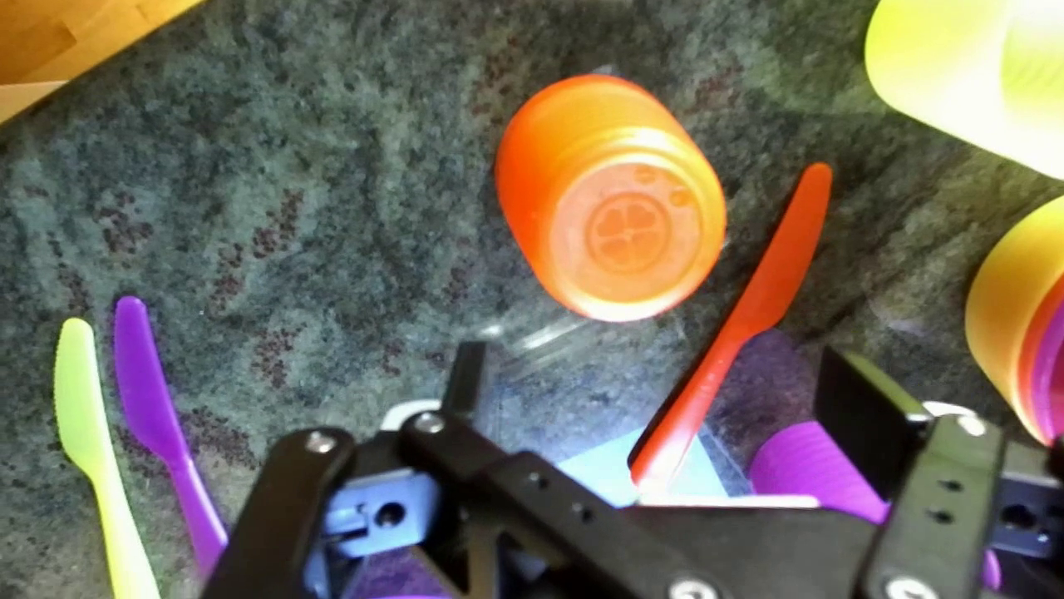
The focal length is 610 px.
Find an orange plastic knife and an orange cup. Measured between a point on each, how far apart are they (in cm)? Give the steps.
Orange plastic knife: pixel (770, 292), depth ≈ 27.1 cm
Orange cup: pixel (611, 194), depth ≈ 16.4 cm
Difference in the image plane ≈ 8.7 cm
Depth difference = 27.1 - 16.4 = 10.7 cm
Distance = √(difference in the image plane² + depth difference²) = √(8.7² + 10.7²) = 13.8 cm
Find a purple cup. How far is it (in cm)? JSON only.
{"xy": [800, 467], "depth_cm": 26.9}
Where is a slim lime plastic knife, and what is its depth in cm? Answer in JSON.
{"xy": [79, 398], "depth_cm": 27.3}
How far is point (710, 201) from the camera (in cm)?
16.8
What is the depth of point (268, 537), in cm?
8.5
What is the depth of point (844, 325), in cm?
28.0
